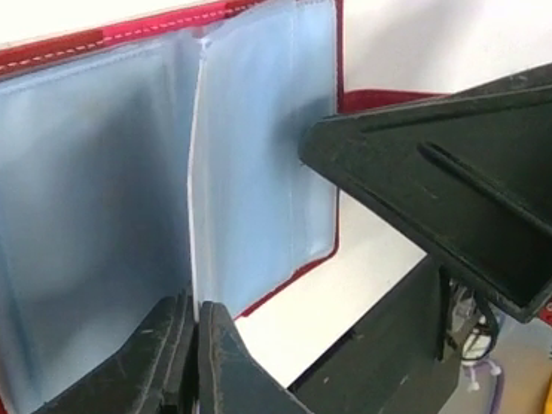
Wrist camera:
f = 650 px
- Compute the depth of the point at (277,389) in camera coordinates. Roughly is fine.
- 0.09 metres
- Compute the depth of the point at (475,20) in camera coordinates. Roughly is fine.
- 0.33 metres
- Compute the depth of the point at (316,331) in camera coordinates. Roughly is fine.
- 0.28 metres
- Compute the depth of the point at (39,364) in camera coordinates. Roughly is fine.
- 0.15 metres
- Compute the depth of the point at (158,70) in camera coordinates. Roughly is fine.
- 0.16 metres
